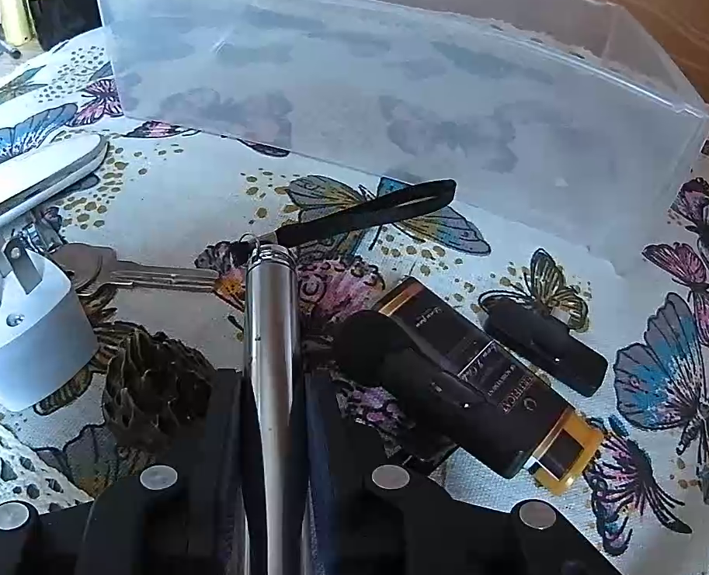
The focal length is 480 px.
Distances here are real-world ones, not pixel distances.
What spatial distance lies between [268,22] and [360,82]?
4.3cm

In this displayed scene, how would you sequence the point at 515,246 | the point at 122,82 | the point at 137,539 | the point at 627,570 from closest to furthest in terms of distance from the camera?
the point at 137,539 < the point at 627,570 < the point at 515,246 < the point at 122,82

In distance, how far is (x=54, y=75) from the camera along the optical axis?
24.6 cm

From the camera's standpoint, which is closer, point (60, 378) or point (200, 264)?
point (60, 378)

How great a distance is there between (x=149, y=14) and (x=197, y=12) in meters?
0.03

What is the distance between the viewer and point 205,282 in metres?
0.15

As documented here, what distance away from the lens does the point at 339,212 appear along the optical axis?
0.566 feet

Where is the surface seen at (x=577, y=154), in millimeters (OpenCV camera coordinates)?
(84, -47, 158)

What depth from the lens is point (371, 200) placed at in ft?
0.61

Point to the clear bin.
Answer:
(397,82)

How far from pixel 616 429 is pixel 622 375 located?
0.02m

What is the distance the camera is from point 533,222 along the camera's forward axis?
0.19 m

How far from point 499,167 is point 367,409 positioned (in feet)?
0.35

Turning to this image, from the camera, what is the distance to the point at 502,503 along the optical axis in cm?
11.3

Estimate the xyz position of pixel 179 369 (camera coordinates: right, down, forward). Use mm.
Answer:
(-47, 23, 123)

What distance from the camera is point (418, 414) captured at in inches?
4.89

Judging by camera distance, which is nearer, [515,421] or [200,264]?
[515,421]

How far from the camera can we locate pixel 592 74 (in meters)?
0.13
